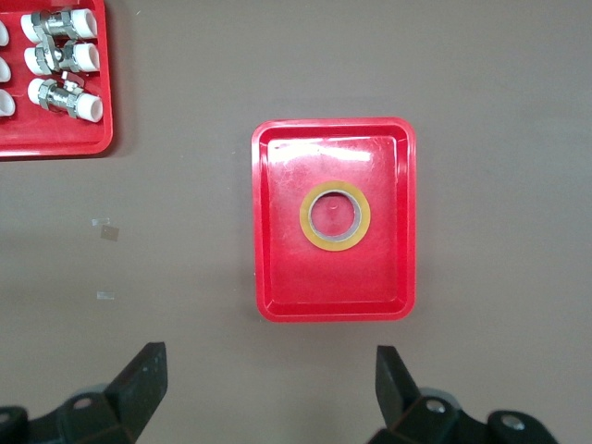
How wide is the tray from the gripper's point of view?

My estimate is 26.4 cm.

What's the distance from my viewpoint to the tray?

It's about 57.2 cm away.

